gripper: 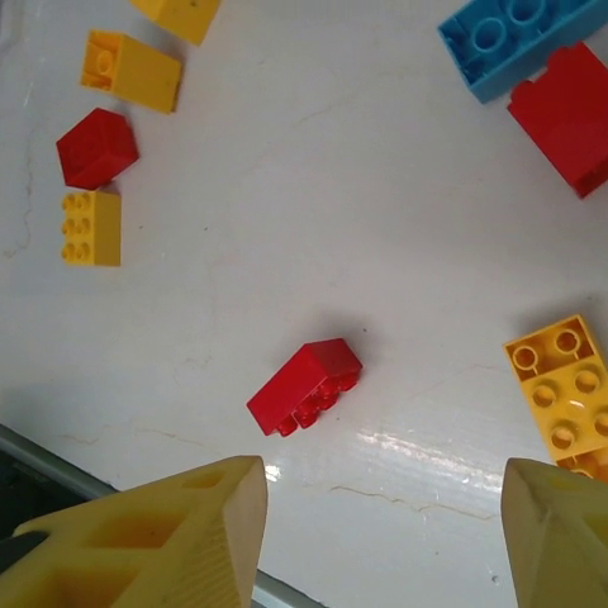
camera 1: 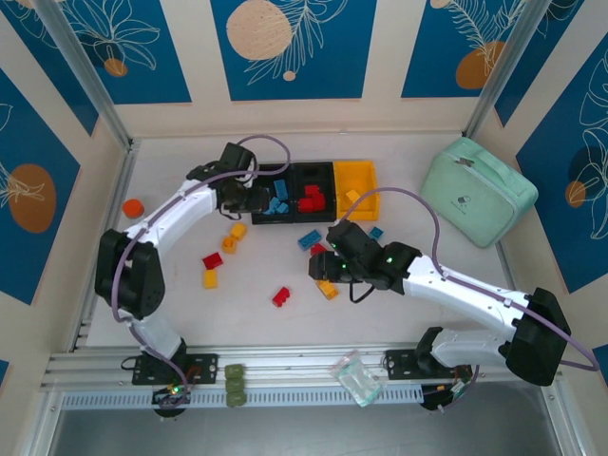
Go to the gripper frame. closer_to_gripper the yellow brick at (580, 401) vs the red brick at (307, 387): the yellow brick
